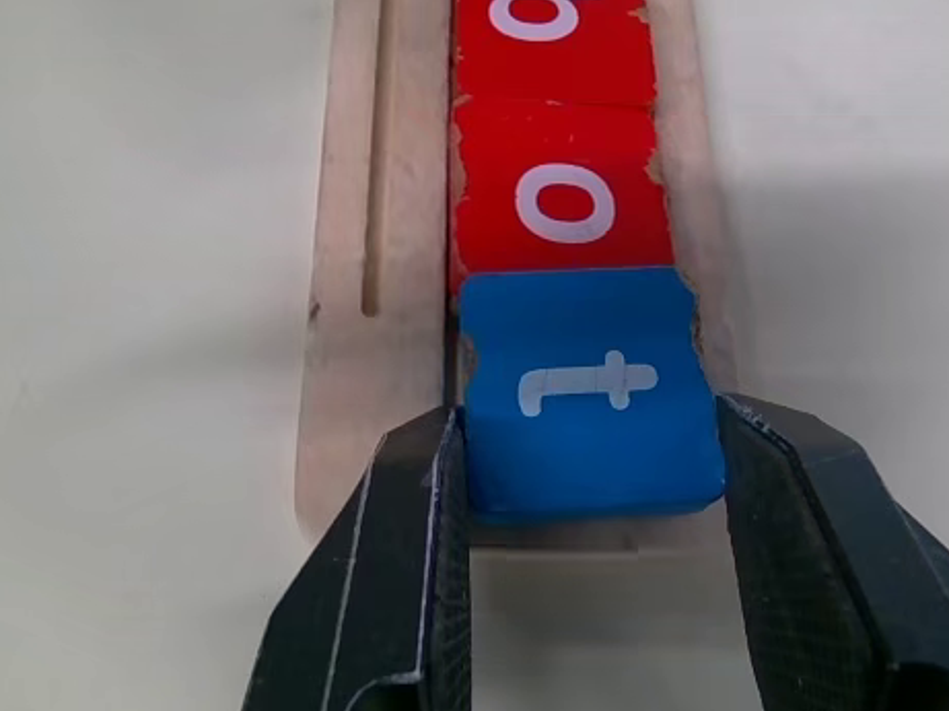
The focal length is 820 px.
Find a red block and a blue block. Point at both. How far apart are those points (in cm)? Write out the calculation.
Red block: at (550, 27), depth ≈ 12.8 cm
Blue block: at (591, 404), depth ≈ 9.7 cm
Gap across the image ≈ 5.9 cm
Depth gap = 12.8 - 9.7 = 3.1 cm
Distance = sqrt(gap across the image^2 + depth gap^2) = sqrt(5.9^2 + 3.1^2) = 6.7 cm
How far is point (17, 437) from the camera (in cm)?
10.5
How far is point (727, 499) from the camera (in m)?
0.093
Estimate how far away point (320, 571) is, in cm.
6.7
